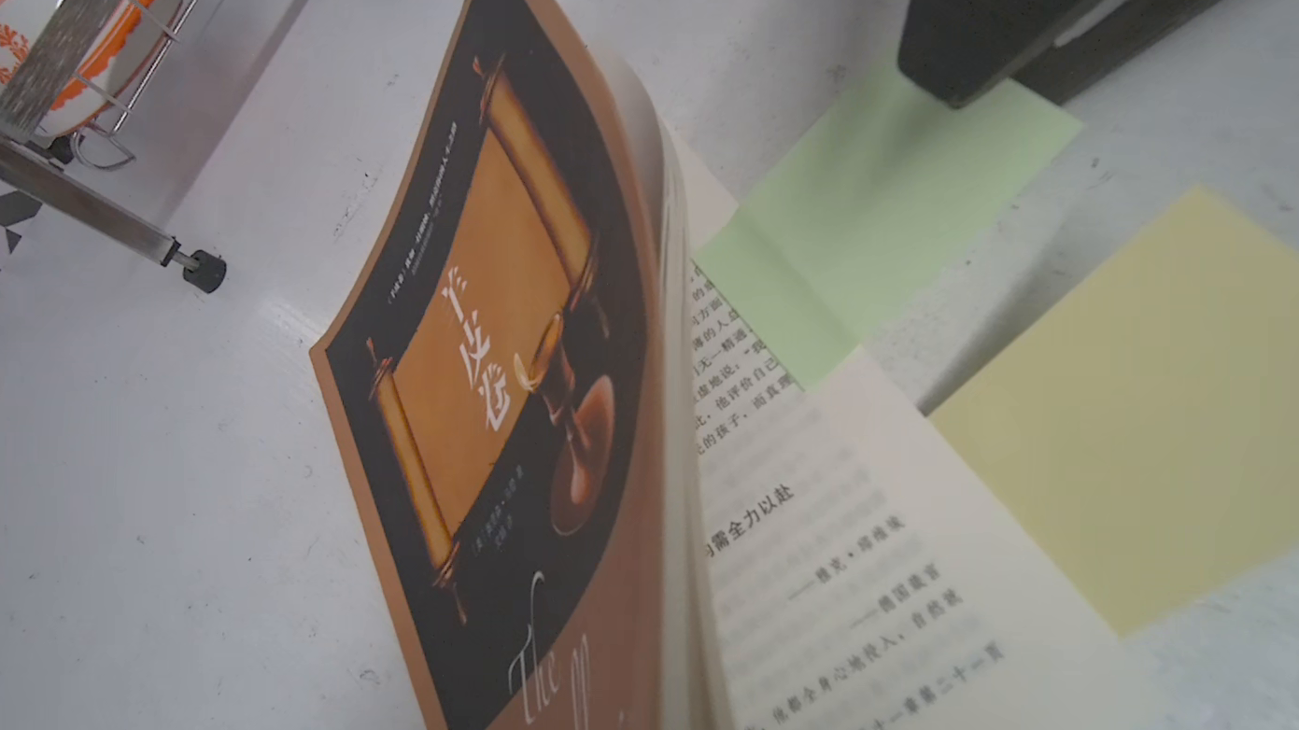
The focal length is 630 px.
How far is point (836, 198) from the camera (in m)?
0.16
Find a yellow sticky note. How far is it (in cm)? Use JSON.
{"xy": [1211, 405], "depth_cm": 11.8}
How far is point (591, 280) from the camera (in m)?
0.17
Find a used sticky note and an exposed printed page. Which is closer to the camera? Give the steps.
Used sticky note: at (900, 175), depth ≈ 15.9 cm
Exposed printed page: at (931, 678), depth ≈ 12.7 cm
Compare the depths: 12.7 < 15.9
Closer to the camera: exposed printed page
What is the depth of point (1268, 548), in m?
0.11
